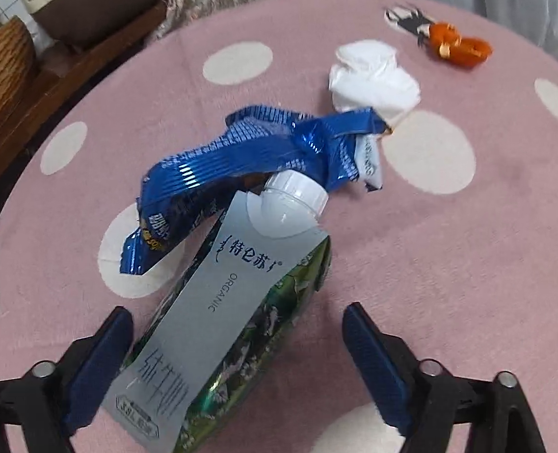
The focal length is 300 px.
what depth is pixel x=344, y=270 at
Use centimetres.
roughly 15.4 centimetres
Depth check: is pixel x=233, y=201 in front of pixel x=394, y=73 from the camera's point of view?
yep
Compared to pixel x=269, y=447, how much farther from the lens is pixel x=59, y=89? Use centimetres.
roughly 23.3 centimetres
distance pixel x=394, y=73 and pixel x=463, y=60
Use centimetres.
roughly 9.8 centimetres
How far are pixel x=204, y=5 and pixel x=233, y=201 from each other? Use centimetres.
roughly 55.8 centimetres
